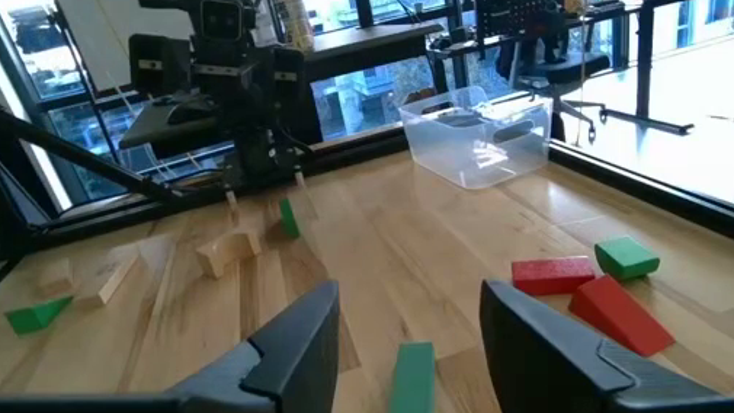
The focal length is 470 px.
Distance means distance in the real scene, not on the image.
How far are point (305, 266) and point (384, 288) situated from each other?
103mm

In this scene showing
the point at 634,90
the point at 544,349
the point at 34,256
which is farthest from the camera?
the point at 634,90

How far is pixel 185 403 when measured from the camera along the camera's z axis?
0.118ft

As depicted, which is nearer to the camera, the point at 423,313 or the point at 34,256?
the point at 423,313

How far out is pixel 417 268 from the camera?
44.2 cm

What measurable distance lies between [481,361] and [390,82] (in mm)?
2782

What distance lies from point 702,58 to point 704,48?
0.714 feet

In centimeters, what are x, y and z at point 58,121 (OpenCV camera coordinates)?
(-230.6, -63.4, 351.9)

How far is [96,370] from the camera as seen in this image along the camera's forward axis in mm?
397

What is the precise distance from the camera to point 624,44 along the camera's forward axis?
3088 mm

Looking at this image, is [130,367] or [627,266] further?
[130,367]

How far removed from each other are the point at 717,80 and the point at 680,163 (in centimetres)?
155.3

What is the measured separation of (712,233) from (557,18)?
6.779 ft

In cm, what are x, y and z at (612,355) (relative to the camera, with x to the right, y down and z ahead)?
(3.6, 2.2, 6.8)

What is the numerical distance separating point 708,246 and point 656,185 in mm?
99

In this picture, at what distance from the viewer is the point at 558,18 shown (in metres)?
2.17

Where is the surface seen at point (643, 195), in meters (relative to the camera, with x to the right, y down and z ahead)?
(0.283, -0.011, 0.477)

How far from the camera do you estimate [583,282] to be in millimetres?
364

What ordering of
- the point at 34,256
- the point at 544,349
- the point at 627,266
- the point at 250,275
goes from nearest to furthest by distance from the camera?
the point at 544,349 < the point at 627,266 < the point at 250,275 < the point at 34,256

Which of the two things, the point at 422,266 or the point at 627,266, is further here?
the point at 422,266

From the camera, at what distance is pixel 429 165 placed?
26.01 inches

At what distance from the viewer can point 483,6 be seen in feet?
6.75

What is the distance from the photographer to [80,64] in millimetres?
3249
